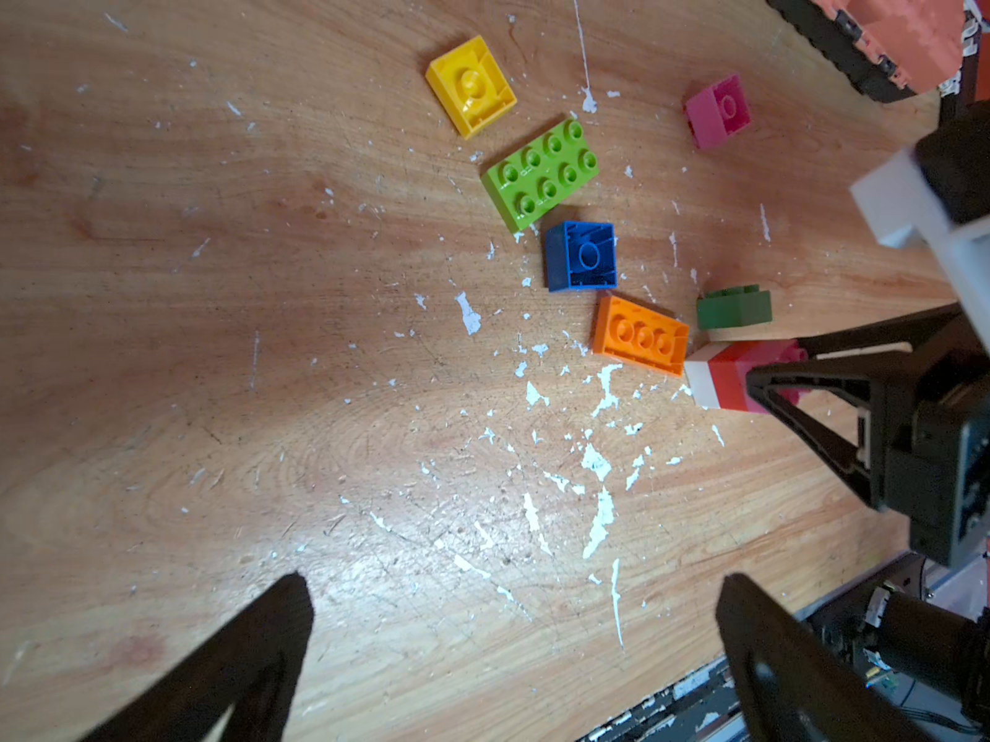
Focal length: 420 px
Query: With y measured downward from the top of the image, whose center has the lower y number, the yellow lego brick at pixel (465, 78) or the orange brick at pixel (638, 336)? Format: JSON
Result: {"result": "the yellow lego brick"}
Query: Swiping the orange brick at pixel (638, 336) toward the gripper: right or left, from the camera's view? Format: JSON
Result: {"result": "left"}
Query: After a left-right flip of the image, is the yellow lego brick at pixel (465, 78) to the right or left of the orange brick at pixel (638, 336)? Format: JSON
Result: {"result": "right"}
